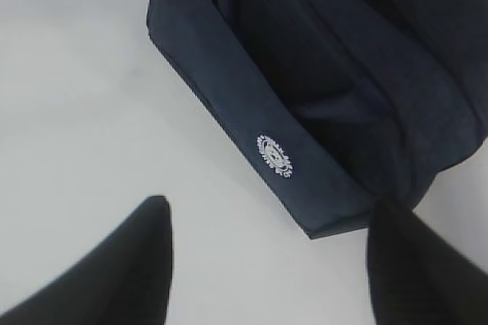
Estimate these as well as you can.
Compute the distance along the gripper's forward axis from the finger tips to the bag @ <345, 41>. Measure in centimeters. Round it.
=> 12 centimeters or so.
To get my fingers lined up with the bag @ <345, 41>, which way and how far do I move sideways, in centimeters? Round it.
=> Something like 3 centimeters right.
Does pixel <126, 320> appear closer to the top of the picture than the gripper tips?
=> No.
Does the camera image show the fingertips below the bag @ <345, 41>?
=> Yes.
